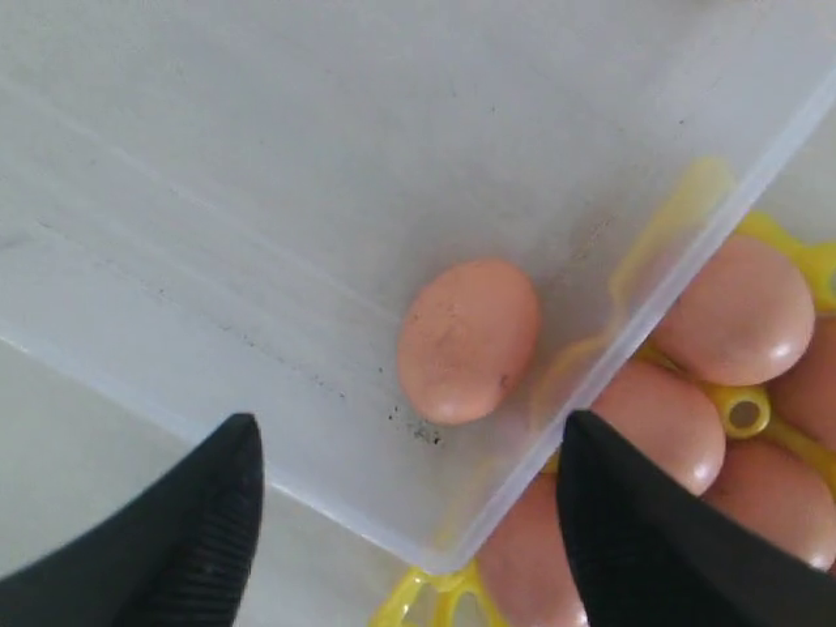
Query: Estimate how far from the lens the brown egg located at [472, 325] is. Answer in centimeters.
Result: 18.7
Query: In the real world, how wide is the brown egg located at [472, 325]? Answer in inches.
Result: 1.6
